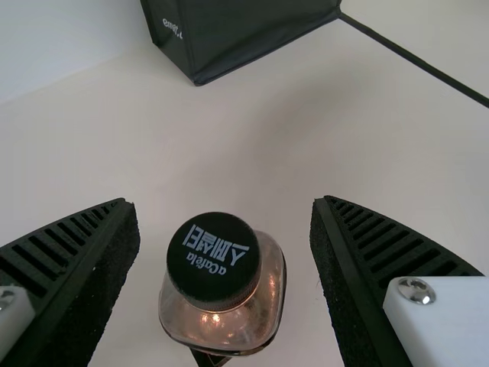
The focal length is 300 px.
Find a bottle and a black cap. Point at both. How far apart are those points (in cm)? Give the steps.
Bottle: pixel (223, 292), depth ≈ 11.1 cm
Black cap: pixel (212, 255), depth ≈ 11.8 cm
Gap in the image plane ≈ 1.3 cm
Depth gap = 11.8 - 11.1 = 0.7 cm
Distance = √(gap in the image plane² + depth gap²) = √(1.3² + 0.7²) = 1.5 cm
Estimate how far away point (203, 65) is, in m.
0.405
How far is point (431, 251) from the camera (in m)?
0.083
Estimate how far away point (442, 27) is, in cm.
47.6
